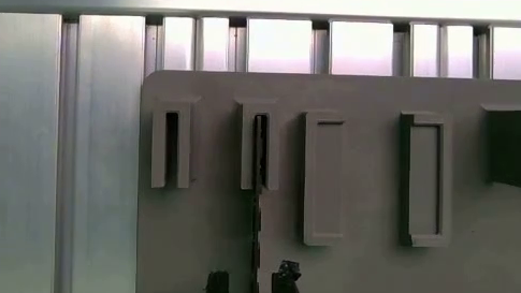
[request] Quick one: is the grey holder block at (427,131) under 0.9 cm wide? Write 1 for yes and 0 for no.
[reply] 0
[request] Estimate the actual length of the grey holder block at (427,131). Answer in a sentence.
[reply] Based on the photo, the length of the grey holder block at (427,131) is estimated at 5.8 cm.
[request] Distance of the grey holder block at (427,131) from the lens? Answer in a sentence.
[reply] The distance from the camera to the grey holder block at (427,131) is 18.7 cm.
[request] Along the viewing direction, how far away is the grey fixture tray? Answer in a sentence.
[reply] The picture puts the grey fixture tray at a depth of 19.5 cm.
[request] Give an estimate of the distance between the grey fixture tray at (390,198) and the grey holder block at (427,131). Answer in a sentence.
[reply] distance from the grey fixture tray at (390,198) to the grey holder block at (427,131) is roughly 3.5 cm
